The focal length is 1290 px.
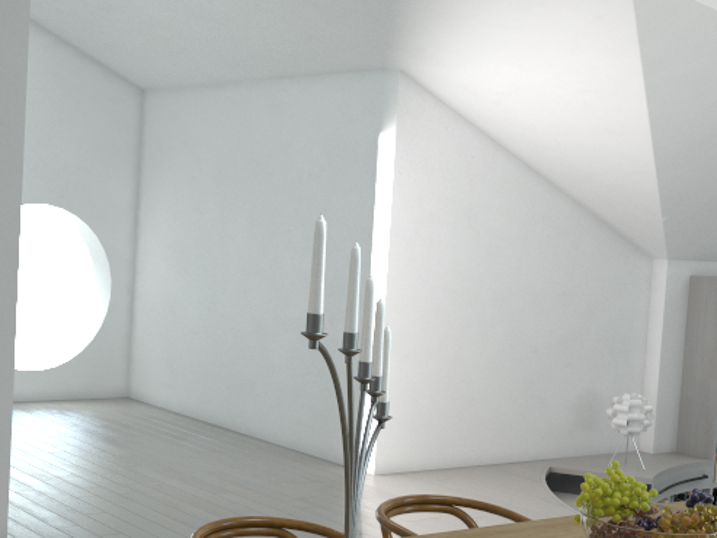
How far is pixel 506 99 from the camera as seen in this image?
8.05 meters

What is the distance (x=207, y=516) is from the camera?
22.6 ft

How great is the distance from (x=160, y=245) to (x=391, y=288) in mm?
2930

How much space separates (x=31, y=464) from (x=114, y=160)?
3517mm

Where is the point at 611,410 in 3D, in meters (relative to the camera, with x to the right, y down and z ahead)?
(1.78, 1.00, 9.20)

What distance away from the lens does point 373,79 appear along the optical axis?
8.45m

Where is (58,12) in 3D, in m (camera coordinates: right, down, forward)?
(-2.28, -1.95, 9.74)

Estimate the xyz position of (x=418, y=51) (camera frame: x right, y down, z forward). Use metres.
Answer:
(0.36, -1.31, 7.87)

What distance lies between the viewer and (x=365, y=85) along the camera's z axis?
8.50 meters

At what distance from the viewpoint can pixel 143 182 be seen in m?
10.8

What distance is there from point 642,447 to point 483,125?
2.98m

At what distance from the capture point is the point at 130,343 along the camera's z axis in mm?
10941

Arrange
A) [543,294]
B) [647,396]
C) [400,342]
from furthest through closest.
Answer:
1. [647,396]
2. [543,294]
3. [400,342]

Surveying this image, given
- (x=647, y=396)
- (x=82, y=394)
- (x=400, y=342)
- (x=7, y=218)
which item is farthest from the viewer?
(x=82, y=394)

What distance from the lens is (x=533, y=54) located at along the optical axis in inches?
288

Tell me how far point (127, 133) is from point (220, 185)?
1.37 m

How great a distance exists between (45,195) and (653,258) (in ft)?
15.8

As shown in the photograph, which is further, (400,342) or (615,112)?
(400,342)

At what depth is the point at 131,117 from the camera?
425 inches

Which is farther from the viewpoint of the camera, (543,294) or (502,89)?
(543,294)

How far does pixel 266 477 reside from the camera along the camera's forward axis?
26.3 feet

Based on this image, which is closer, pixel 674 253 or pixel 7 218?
pixel 7 218

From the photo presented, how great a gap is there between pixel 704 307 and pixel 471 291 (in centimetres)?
215
